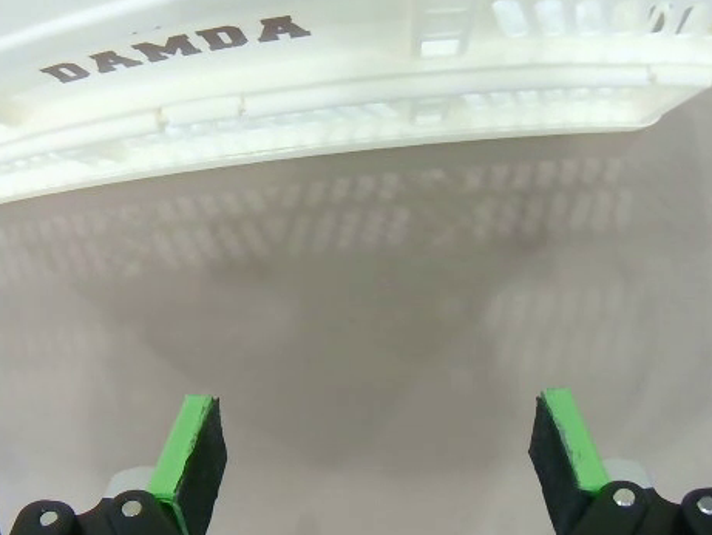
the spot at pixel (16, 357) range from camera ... 27 cm.
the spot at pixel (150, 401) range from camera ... 26 cm.
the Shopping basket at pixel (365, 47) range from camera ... 14 cm.
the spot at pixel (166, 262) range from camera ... 26 cm.
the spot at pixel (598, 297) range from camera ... 24 cm.
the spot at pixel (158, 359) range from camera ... 26 cm.
